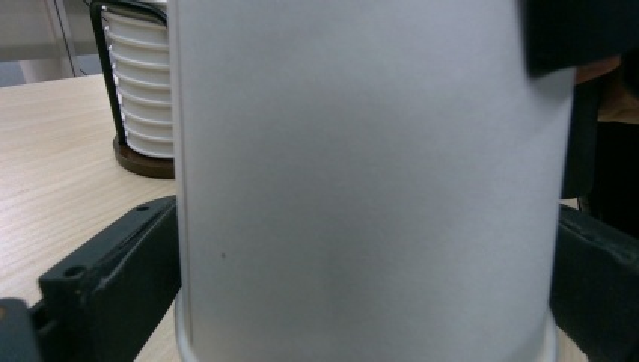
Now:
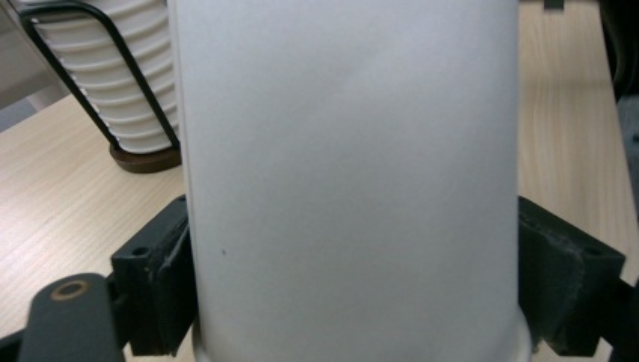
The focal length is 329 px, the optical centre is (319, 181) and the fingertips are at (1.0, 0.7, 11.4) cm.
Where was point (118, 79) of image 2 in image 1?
[159, 82]
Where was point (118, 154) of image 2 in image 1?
[121, 148]
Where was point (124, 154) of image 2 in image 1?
[127, 150]
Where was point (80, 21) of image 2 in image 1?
[149, 24]
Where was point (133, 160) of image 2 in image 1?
[135, 159]
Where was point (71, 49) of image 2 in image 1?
[126, 42]
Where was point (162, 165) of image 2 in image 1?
[162, 173]
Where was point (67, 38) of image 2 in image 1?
[127, 32]
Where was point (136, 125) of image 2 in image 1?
[154, 129]
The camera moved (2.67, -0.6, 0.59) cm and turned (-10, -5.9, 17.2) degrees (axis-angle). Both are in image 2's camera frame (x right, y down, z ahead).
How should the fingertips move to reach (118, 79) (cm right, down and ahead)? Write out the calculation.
Match in image 1: (159, 82)
Lens distortion: small
Without the rotation = (159, 82) rotated by (10, 5.9, -17.2) degrees = (161, 72)
Disparity in x = 161 - 118 = 43 px
Pixels from centre = 161 - 319 = -158 px
Depth = (focal length * move right - pixels from centre * move ahead) / disparity = (329 * 2.67 - (-158) * 0.59) / 43 = (878.43 - (-93.22)) / 43 = 971.65 / 43 = 22.6 cm
Right of the camera ~ -14.0 cm
Down from the camera ~ -7.1 cm
From the fingertips = (right, down, depth) - fingertips = (-14.0, -7.1, 22.6) - (1.0, 0.7, 11.4) = (-15.0, -7.8, 11.2) cm
Between the fingers? no
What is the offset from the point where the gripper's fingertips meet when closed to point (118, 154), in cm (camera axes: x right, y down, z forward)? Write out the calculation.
Match in image 1: (121, 148)
Lens distortion: small
Without the rotation = (121, 148) rotated by (10, 5.9, -17.2) degrees = (152, 147)
Disparity in x = 152 - 118 = 34 px
Pixels from centre = 152 - 319 = -167 px
Depth = (focal length * move right - pixels from centre * move ahead) / disparity = (329 * 2.67 - (-167) * 0.59) / 34 = (878.43 - (-98.53)) / 34 = 976.96 / 34 = 28.7 cm
Right of the camera ~ -17.8 cm
Down from the camera ~ -2.4 cm
From the fingertips = (right, down, depth) - fingertips = (-17.8, -2.4, 28.7) - (1.0, 0.7, 11.4) = (-18.8, -3.1, 17.3) cm
Between the fingers? no
